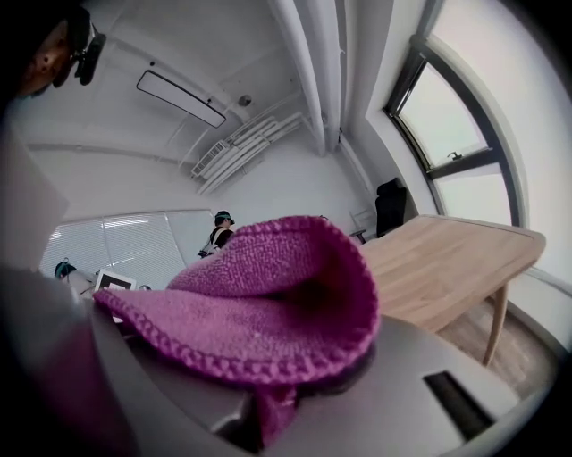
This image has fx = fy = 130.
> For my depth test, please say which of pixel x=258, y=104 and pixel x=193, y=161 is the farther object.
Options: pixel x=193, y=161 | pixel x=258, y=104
pixel x=193, y=161
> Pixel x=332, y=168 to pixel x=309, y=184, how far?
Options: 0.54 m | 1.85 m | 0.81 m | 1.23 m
0.54 m
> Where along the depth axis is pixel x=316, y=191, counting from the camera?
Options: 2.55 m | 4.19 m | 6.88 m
2.55 m
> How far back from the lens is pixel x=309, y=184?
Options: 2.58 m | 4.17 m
2.58 m
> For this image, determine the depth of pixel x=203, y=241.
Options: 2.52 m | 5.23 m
2.52 m
